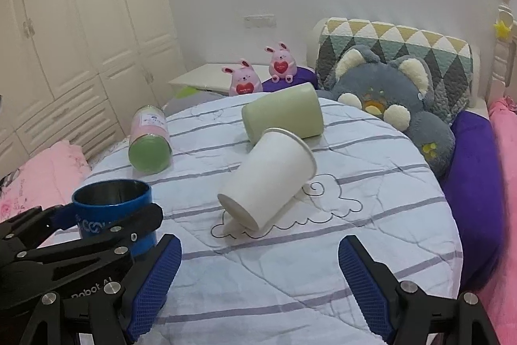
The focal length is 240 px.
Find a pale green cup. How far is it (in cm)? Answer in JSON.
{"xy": [292, 110], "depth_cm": 30.9}
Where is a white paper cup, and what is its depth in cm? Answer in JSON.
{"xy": [281, 162], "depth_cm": 22.7}
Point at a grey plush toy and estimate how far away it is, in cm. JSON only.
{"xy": [395, 92], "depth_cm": 68.0}
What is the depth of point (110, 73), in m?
1.50
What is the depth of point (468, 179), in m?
0.40
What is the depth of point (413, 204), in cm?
22.4
